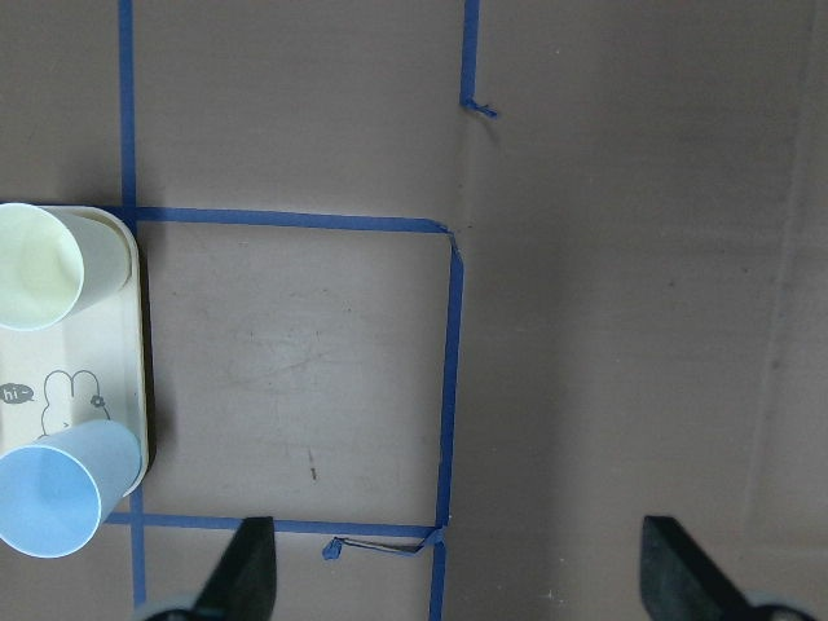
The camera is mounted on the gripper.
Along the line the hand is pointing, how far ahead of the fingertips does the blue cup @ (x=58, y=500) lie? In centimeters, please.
About 25.9 cm.

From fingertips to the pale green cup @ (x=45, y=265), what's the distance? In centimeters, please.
About 41.2 cm.

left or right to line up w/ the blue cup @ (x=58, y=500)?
Left.

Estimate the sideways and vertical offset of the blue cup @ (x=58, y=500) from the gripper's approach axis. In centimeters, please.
Left 27.3 cm, then down 10.8 cm.

